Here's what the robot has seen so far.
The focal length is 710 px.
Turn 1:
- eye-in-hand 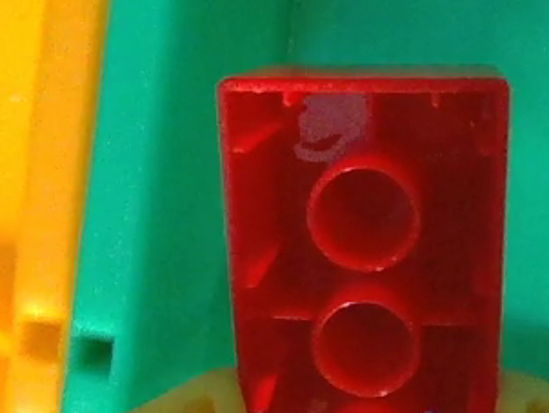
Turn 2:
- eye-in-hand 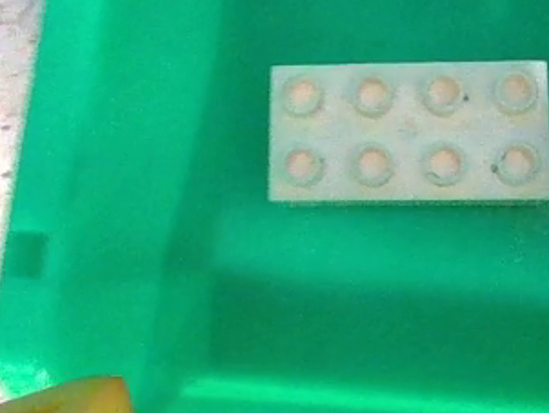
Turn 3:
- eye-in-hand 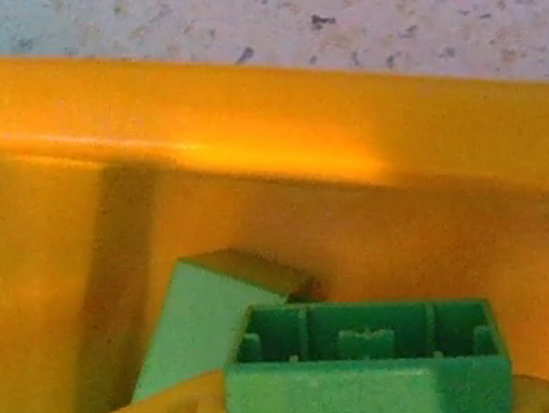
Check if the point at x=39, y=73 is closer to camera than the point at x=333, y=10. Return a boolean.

True

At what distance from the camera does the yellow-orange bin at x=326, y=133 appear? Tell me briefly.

Around 0.069 m.

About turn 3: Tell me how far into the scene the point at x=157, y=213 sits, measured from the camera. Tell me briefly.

Depth: 0.144 m.

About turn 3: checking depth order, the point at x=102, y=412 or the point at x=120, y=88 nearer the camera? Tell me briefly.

The point at x=120, y=88 is nearer.

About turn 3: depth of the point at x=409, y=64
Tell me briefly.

0.145 m or so.

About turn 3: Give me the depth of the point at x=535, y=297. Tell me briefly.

The camera is 0.134 m from the point at x=535, y=297.

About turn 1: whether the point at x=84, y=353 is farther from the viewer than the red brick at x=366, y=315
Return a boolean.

True

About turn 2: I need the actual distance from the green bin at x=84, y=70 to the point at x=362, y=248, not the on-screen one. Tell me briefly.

It's about 0.088 m.

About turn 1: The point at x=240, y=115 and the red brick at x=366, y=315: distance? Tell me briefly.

Around 0.028 m.

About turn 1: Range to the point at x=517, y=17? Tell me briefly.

Close to 0.163 m.

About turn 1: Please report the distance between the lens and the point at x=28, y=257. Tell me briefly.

0.114 m.

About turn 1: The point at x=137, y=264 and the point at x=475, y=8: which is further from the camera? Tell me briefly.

It's the point at x=475, y=8.

